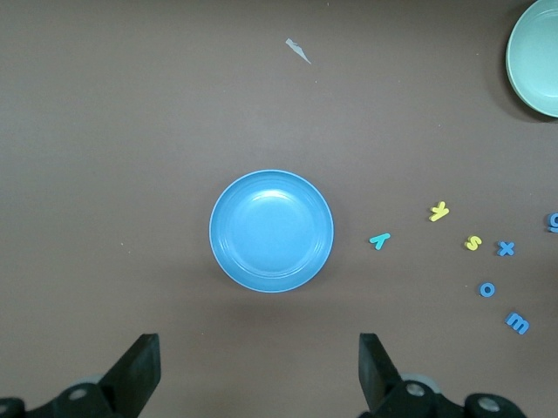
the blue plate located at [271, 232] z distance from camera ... 556 millimetres.
